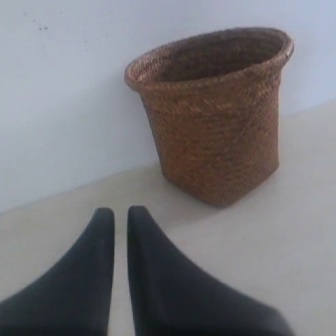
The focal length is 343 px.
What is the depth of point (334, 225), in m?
0.49
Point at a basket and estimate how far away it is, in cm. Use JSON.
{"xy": [213, 115], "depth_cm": 48.5}
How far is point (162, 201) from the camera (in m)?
0.62
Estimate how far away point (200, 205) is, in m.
0.59
